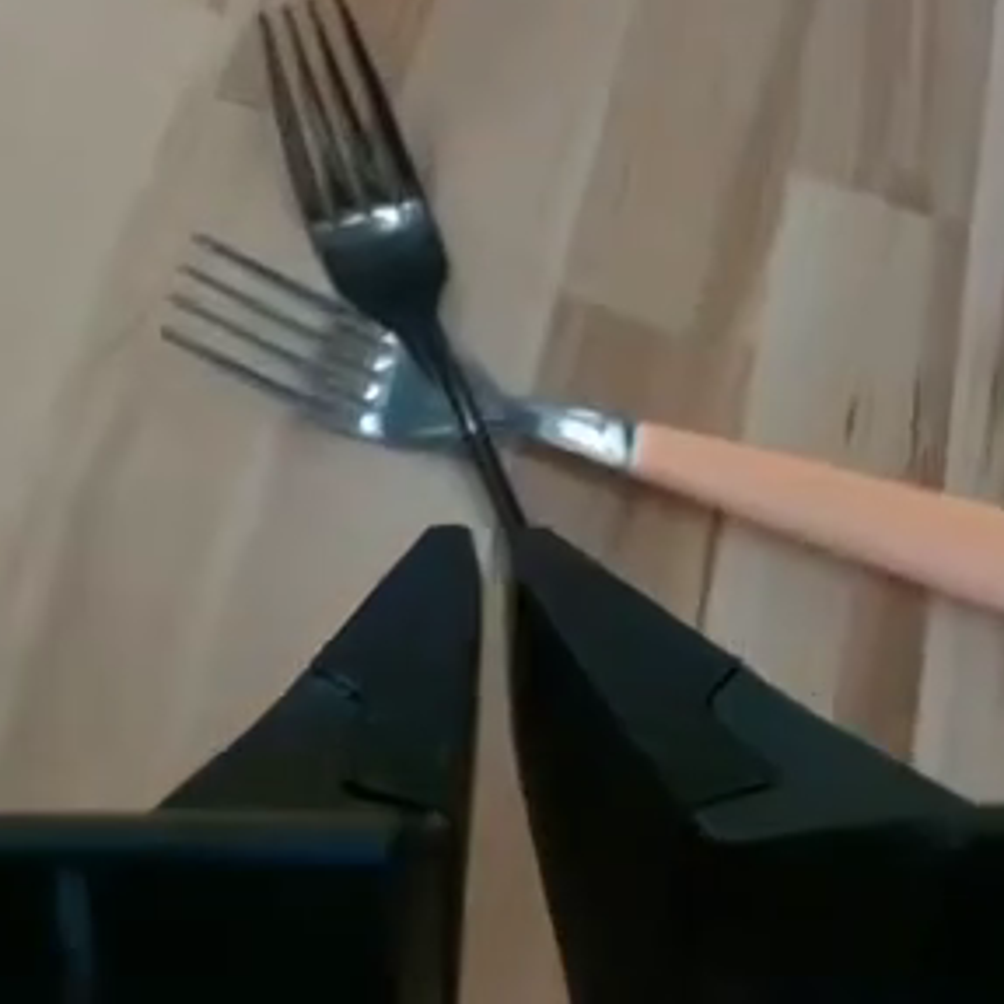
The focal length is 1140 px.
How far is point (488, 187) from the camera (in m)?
0.246
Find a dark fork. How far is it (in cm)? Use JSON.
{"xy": [372, 232], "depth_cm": 23.7}
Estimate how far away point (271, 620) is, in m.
0.208
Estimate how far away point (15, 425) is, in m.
0.215
